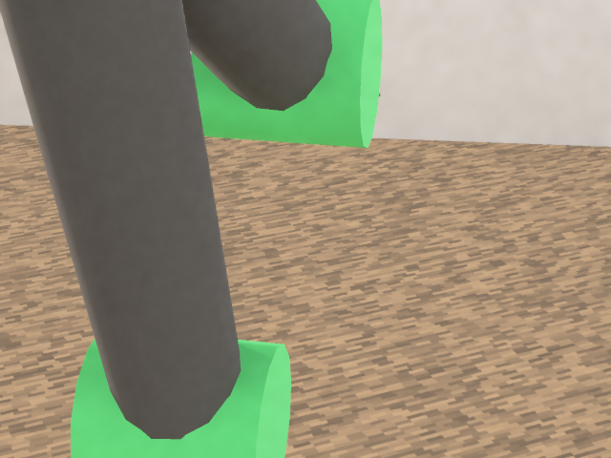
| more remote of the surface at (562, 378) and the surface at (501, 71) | The surface at (501, 71) |
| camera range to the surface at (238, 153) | 12.1ft |
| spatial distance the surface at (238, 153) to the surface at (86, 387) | 10.2ft |
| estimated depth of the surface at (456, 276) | 9.9ft |
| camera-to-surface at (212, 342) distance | 1.8ft |
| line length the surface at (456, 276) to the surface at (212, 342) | 8.2ft |
